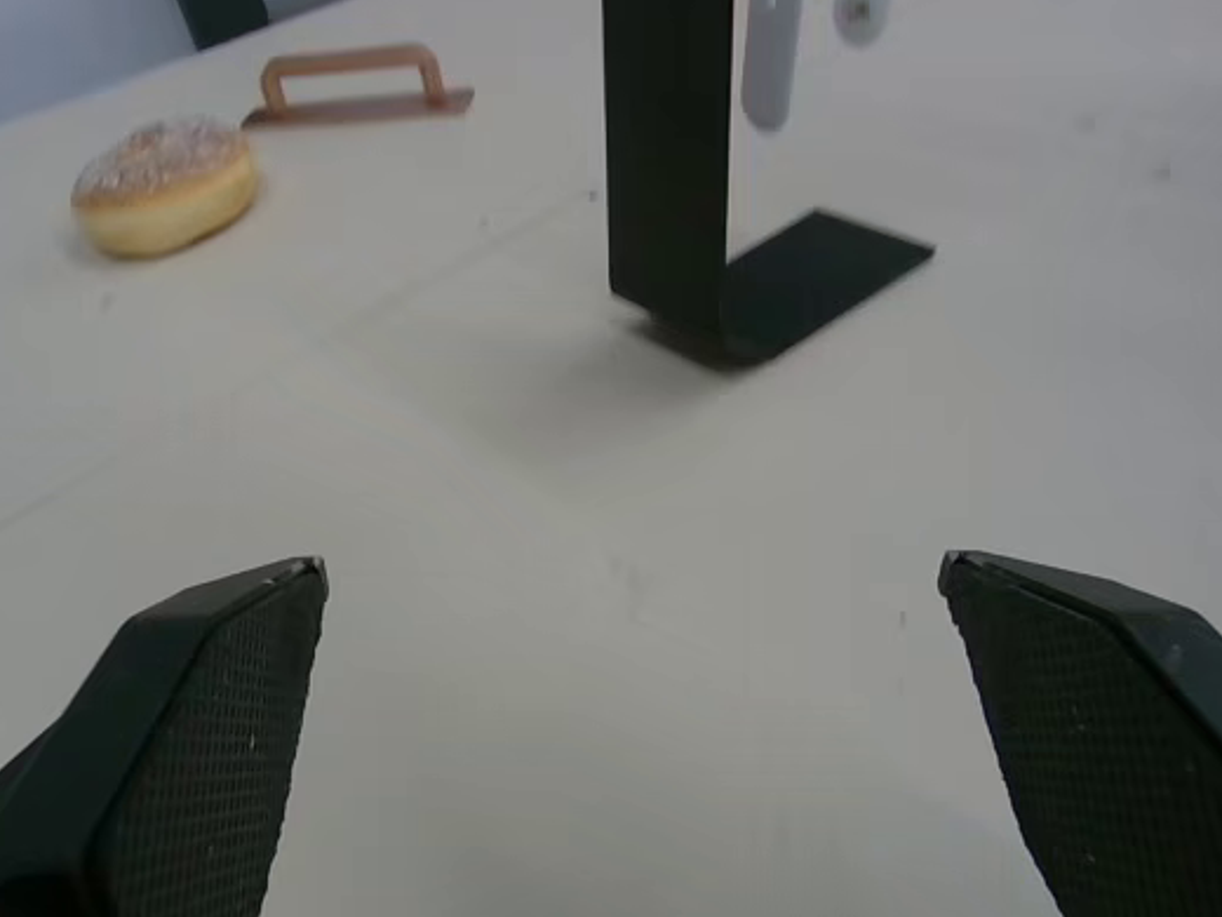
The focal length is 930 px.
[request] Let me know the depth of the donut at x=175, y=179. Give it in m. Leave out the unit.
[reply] 0.414
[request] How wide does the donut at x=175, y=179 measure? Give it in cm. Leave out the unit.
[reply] 8.6
